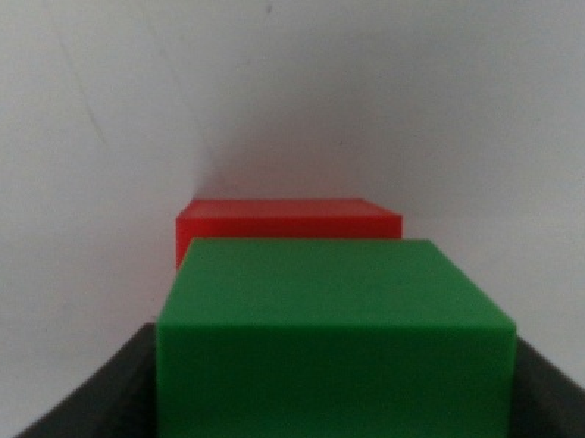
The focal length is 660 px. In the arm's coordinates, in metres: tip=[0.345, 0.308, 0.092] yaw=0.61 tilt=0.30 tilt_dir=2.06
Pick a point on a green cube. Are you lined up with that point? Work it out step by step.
Green cube: pixel (335, 343)
Where the gripper would land: (319, 381)
Offset right in the picture ≈ 0.000 m
Offset up in the picture ≈ 0.012 m
Picture right, in the arm's axes = (cos(yaw), sin(yaw)) = (cos(0.61), sin(0.61)) = (0.820, 0.573)
Picture up, in the arm's axes = (-sin(yaw), cos(yaw)) = (-0.573, 0.820)
Move = offset right × picture right + offset up × picture up = 0.000 × (0.820, 0.573) + 0.012 × (-0.573, 0.820) = (-0.007, 0.010) m
Goal = tip + move = (0.345, 0.308) + (-0.007, 0.010) = (0.338, 0.318) m
Length of the move = √((-0.007)² + 0.010²) = 0.012 m
Lined up (within 0.02 m)? 0.012 < 0.02, so yes
